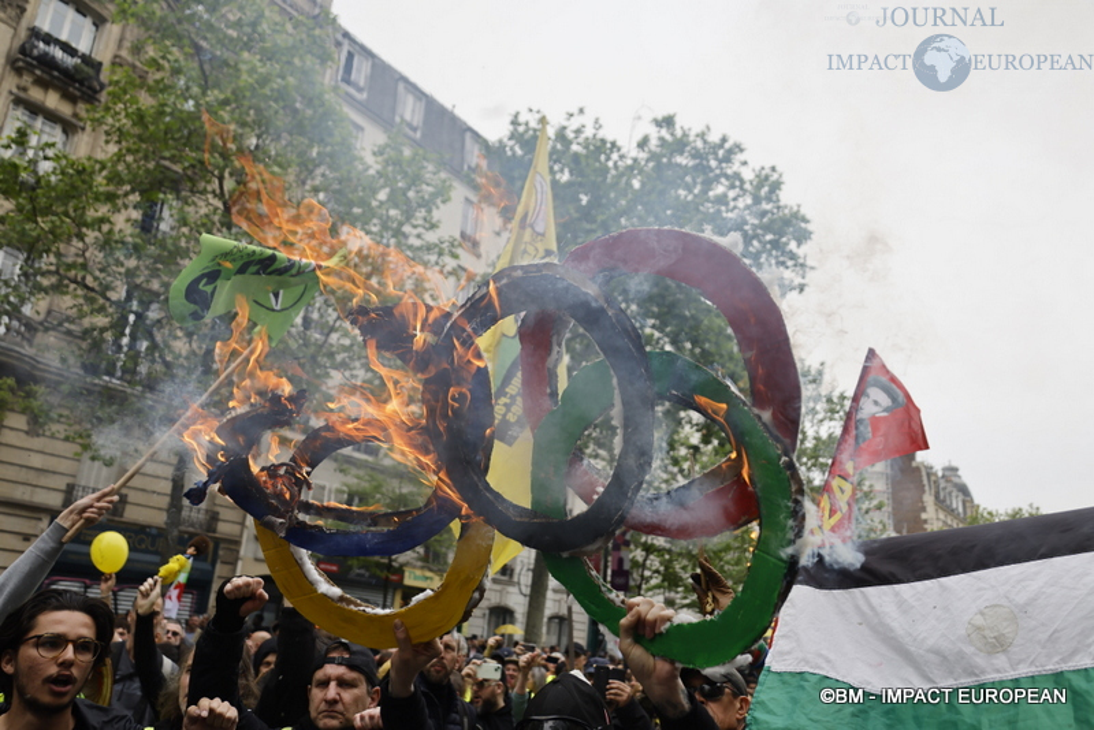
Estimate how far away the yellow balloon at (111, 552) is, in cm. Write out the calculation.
Endpoints: (108, 530), (108, 574)
Physical span ≈ 33.4 cm
Apparent span = 574 − 530 = 44 px
Focal length ≈ 830 px
Distance from the camera = focal length × physical span / apparent span = 830 × 33.4 / 44 = 630.0 cm
